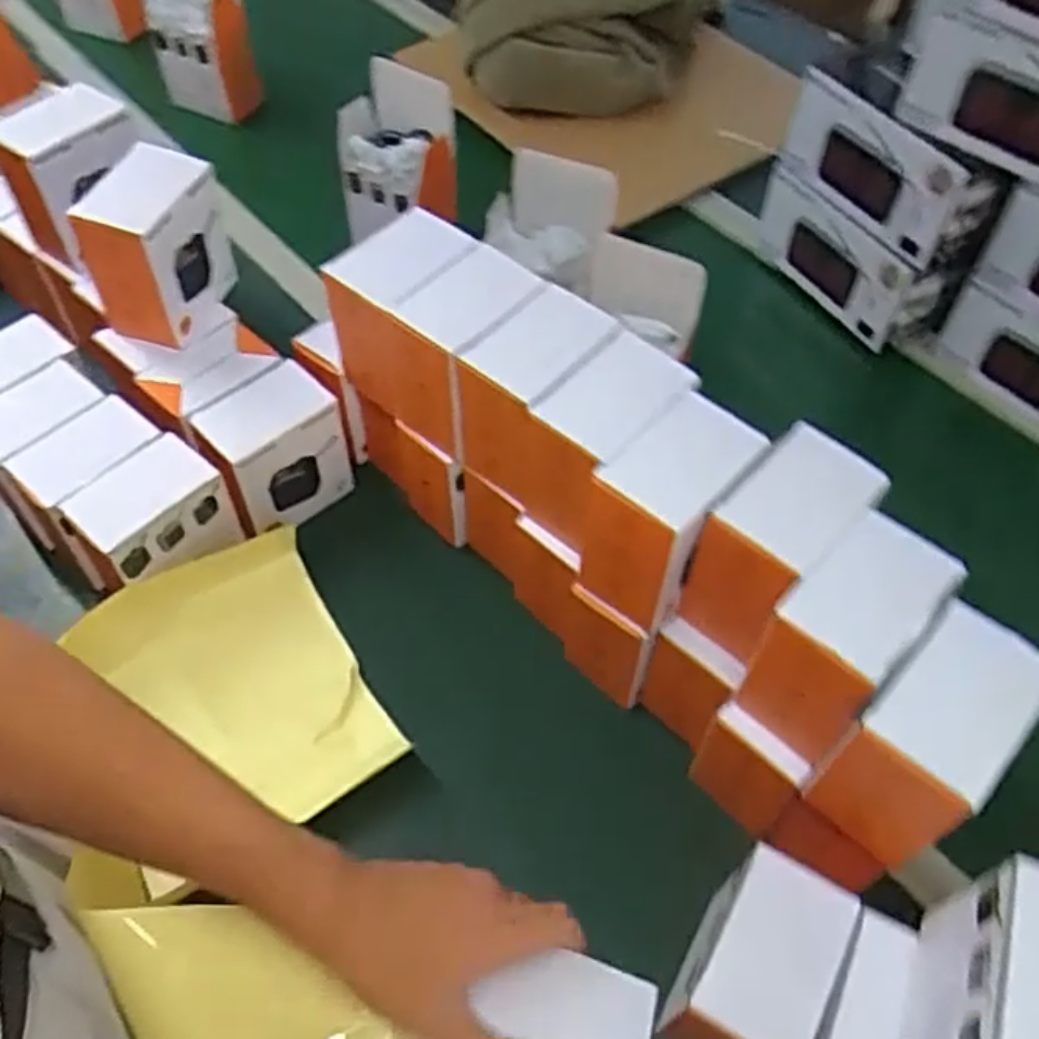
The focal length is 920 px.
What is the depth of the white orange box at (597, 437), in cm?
62.1
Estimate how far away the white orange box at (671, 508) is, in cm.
58.8
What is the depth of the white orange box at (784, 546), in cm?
56.8
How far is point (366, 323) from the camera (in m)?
0.634
